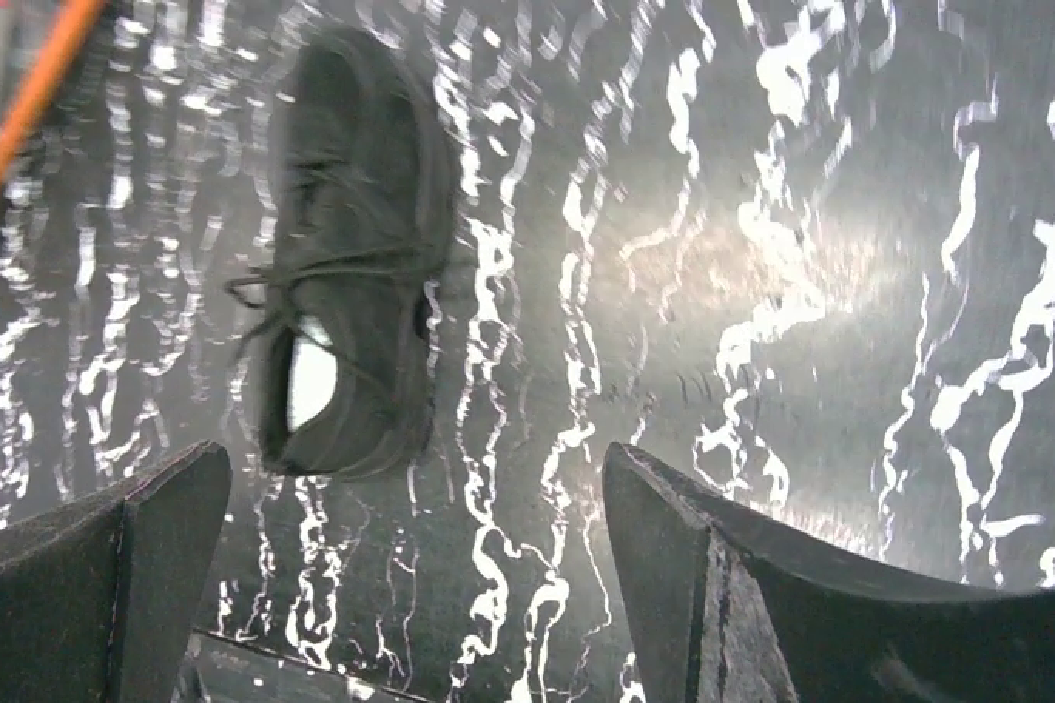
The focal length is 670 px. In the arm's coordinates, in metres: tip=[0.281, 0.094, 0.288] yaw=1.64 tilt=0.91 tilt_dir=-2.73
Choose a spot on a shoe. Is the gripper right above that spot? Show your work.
Shoe: at (366, 178)
Spot straight below the gripper: (610, 392)
Offset right in the picture ≈ -0.127 m
Offset up in the picture ≈ 0.125 m
Picture right, in the arm's axes = (cos(yaw), sin(yaw)) = (cos(1.64), sin(1.64)) = (-0.069, 0.998)
Picture up, in the arm's axes = (-sin(yaw), cos(yaw)) = (-0.998, -0.069)
Move = offset right × picture right + offset up × picture up = -0.127 × (-0.069, 0.998) + 0.125 × (-0.998, -0.069) = (-0.116, -0.135) m
New position = tip + move = (0.281, 0.094) + (-0.116, -0.135) = (0.165, -0.041) m
Distance to move = √((-0.116)² + (-0.135)²) = 0.178 m
Lined up (within 0.02 m)? 0.178 ≥ 0.02, so no
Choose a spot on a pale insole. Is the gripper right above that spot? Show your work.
Pale insole: at (312, 386)
Spot straight below the gripper: (610, 392)
Offset right in the picture ≈ -0.155 m
Offset up in the picture ≈ 0.006 m
Picture right, in the arm's axes = (cos(yaw), sin(yaw)) = (cos(1.64), sin(1.64)) = (-0.069, 0.998)
Picture up, in the arm's axes = (-sin(yaw), cos(yaw)) = (-0.998, -0.069)
Move = offset right × picture right + offset up × picture up = -0.155 × (-0.069, 0.998) + 0.006 × (-0.998, -0.069) = (0.005, -0.155) m
New position = tip + move = (0.281, 0.094) + (0.005, -0.155) = (0.286, -0.061) m
Distance to move = √(0.005² + (-0.155)²) = 0.155 m
Lined up (within 0.02 m)? 0.155 ≥ 0.02, so no
